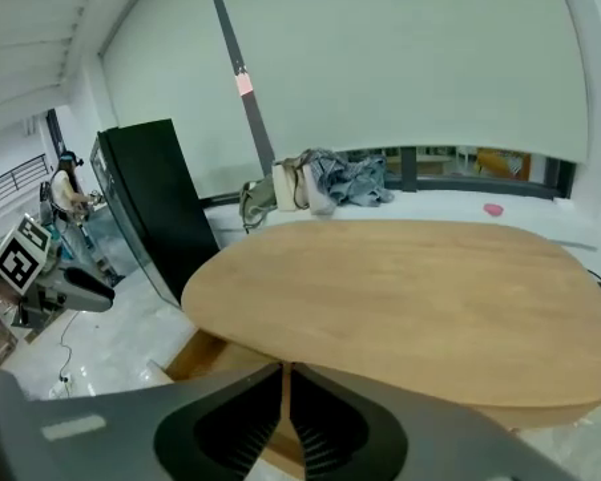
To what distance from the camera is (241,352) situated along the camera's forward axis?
0.371m

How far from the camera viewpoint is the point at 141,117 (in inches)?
54.61

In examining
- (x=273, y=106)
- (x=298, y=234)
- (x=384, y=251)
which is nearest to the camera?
(x=384, y=251)

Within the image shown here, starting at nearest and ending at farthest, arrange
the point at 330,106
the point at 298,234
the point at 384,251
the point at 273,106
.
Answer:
1. the point at 384,251
2. the point at 298,234
3. the point at 330,106
4. the point at 273,106

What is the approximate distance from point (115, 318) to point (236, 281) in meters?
1.497

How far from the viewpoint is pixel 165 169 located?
0.862 metres

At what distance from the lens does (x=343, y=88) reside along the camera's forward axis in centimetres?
83.7

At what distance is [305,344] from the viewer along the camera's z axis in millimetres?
252

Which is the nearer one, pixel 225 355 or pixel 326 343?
pixel 326 343

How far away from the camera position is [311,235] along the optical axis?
56.9cm

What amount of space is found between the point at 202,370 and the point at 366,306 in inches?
14.15

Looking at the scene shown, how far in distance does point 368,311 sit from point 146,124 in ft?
3.836

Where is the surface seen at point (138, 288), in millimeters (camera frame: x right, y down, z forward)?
(-1422, 397, 1420)

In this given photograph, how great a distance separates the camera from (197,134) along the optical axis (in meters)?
1.278

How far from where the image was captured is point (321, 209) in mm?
914

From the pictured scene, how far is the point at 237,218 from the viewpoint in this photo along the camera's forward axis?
1263 mm

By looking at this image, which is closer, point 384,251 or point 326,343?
point 326,343

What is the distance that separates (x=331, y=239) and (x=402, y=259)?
0.628 ft

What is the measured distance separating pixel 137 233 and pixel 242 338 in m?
0.863

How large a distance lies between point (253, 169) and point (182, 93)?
791 mm

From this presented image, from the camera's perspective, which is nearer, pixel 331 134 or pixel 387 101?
pixel 387 101

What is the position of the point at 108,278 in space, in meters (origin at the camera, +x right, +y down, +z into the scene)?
(-2.188, 0.374, 1.696)

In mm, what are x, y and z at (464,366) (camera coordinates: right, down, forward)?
(196, 140, 171)
